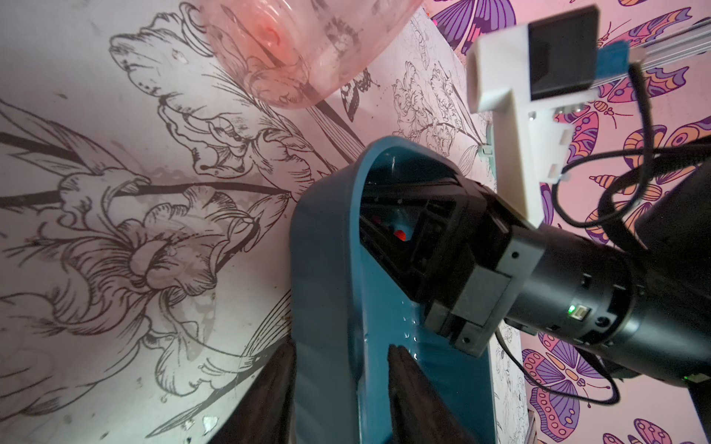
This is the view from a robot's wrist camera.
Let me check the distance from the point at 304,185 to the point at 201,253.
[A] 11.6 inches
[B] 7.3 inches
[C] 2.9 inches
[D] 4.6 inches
[C] 2.9 inches
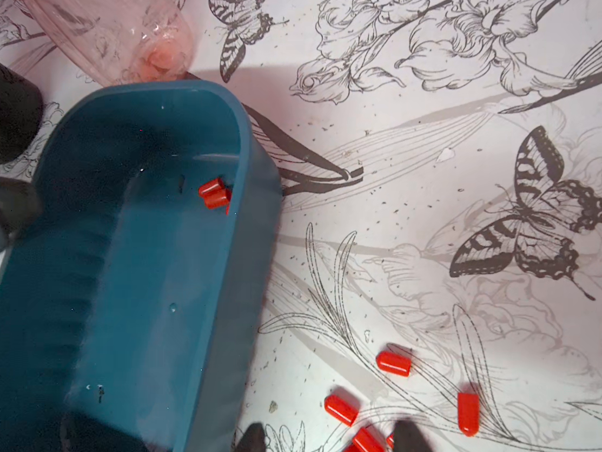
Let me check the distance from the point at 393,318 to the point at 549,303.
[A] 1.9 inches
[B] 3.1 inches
[B] 3.1 inches
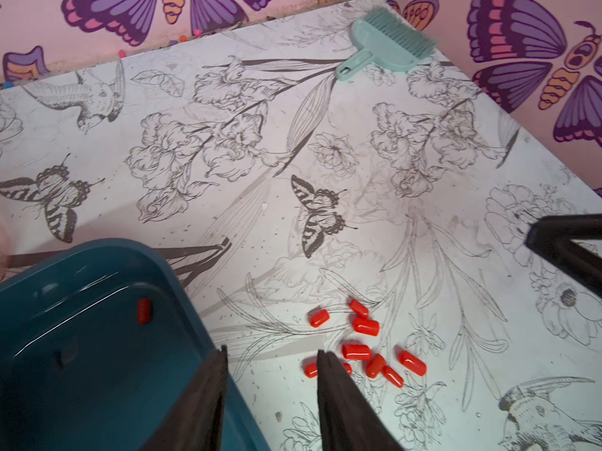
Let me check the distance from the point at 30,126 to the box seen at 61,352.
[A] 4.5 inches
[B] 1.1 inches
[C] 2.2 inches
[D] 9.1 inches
[D] 9.1 inches
